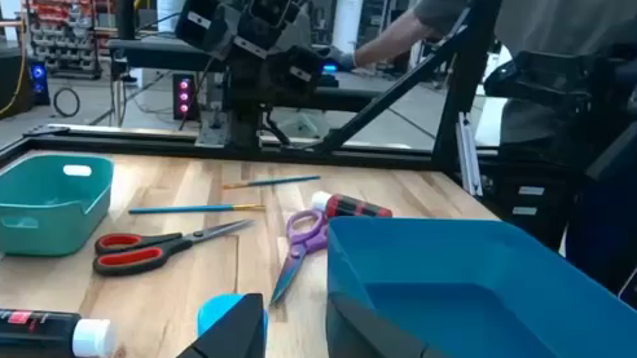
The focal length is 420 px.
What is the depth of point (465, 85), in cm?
68.5
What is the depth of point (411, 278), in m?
0.41
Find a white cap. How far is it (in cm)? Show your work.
Pixel: (95, 339)
Opposite edges: (94, 319), (94, 357)
Span in the image = 357 − 319 = 38 px
Real span ≈ 2.5 cm
Depth = focal length × real span / span in the image = 420 × 2.5 / 38 = 27.6 cm
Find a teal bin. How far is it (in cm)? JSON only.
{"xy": [52, 220], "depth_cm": 38.7}
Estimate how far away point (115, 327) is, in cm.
33.1
